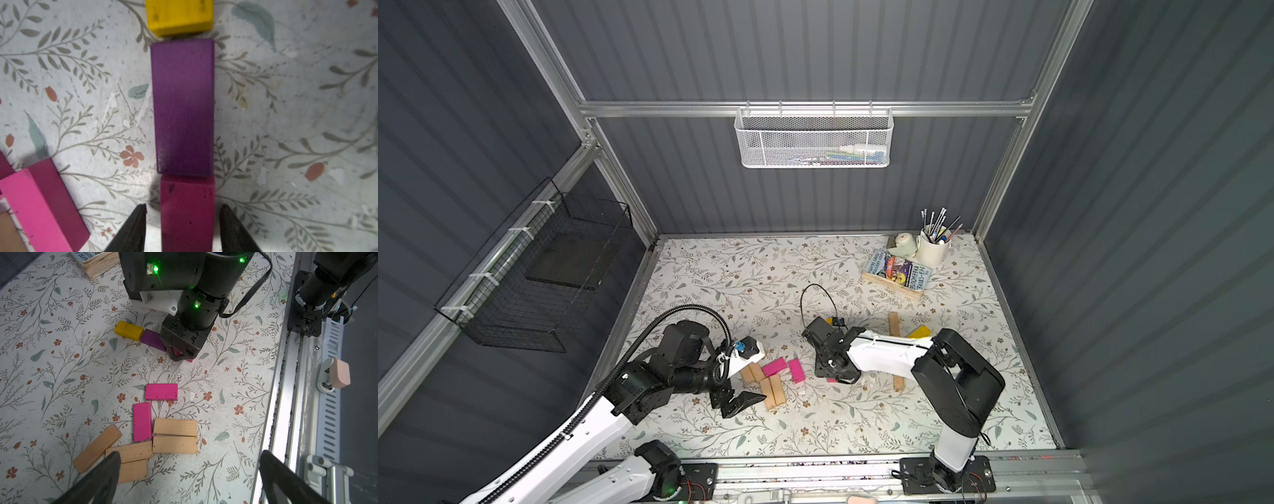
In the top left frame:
* **end-effector offset to the yellow wooden block located at (179, 8):** 3 mm left, then 98 mm up, then 17 mm forward
* **offset from gripper axis to the purple wooden block located at (182, 107):** 1 mm left, then 61 mm up
* **fingertip-to-flat magenta wooden block located at (187, 217) distance:** 15 mm
